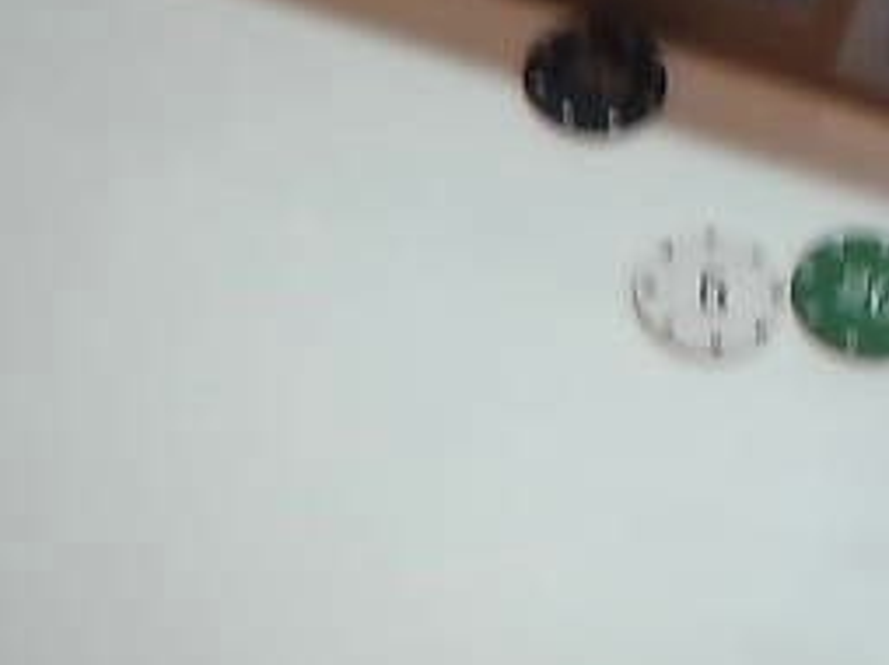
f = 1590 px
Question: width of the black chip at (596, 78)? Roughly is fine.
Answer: 4 centimeters

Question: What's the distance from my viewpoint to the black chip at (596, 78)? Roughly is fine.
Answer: 43 centimeters

